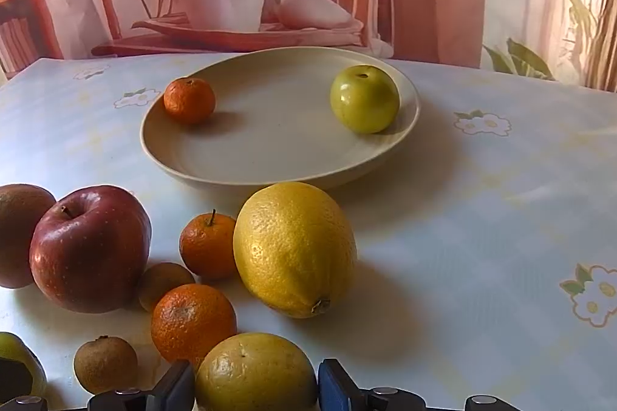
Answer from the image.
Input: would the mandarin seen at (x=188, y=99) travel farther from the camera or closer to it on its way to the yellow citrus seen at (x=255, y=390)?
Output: Closer.
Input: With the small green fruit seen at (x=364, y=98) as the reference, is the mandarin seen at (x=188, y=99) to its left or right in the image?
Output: Left.
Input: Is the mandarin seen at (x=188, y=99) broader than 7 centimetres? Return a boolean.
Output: False
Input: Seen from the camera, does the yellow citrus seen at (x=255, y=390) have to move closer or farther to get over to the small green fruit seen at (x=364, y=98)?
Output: Farther.
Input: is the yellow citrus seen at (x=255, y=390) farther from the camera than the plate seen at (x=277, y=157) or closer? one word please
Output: Closer.
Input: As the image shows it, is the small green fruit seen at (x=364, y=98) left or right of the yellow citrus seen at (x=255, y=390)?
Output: Right.
